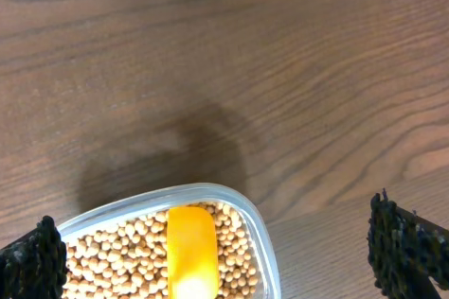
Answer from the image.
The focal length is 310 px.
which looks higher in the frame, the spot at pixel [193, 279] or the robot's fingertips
the robot's fingertips
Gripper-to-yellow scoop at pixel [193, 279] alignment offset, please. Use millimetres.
7 to the left, 83 down
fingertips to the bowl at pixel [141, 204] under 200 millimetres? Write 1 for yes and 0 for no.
1
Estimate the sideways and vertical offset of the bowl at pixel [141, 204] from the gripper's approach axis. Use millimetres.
42 to the left, 58 down
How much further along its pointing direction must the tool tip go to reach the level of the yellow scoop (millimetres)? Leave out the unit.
53
